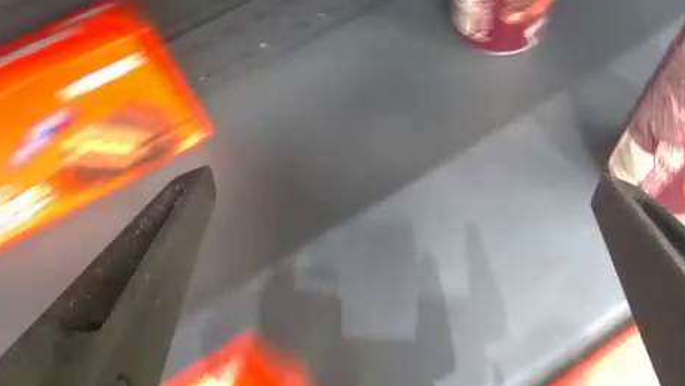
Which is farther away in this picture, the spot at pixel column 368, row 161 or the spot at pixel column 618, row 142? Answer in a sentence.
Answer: Of the spot at pixel column 368, row 161 and the spot at pixel column 618, row 142, the one farther from the camera is the spot at pixel column 368, row 161.
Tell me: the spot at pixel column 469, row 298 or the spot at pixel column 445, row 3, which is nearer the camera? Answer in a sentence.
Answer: Looking at the spot at pixel column 469, row 298 and the spot at pixel column 445, row 3, what sits nearer the lens is the spot at pixel column 469, row 298.
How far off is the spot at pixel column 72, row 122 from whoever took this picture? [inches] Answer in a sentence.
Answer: The spot at pixel column 72, row 122 has a depth from the camera of 11.7 inches.
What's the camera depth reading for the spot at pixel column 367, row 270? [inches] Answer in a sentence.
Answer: In this image, the depth of the spot at pixel column 367, row 270 is roughly 11.5 inches.
